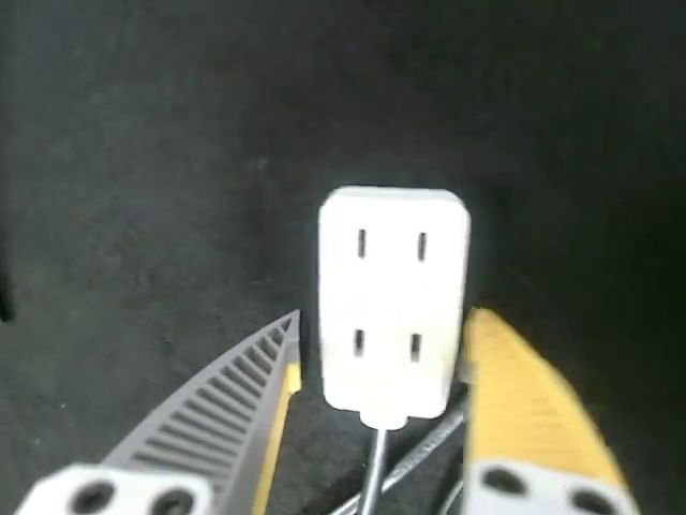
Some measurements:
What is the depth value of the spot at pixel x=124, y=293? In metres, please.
approximately 0.132 m

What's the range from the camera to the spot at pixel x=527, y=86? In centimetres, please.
approximately 10.7 cm

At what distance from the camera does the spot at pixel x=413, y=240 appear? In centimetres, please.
approximately 9.8 cm

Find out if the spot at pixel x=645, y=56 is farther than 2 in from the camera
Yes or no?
yes

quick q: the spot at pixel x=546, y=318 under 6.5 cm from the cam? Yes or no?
no

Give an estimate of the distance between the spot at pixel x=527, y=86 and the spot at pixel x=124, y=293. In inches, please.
approximately 4.4 in

